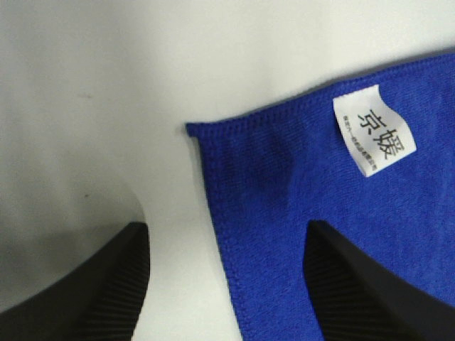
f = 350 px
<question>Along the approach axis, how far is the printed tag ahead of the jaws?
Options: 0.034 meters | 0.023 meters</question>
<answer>0.034 meters</answer>
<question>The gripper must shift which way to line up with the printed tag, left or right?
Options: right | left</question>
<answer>right</answer>
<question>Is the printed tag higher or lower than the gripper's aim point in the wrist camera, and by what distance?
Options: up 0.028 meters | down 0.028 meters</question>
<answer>up 0.028 meters</answer>
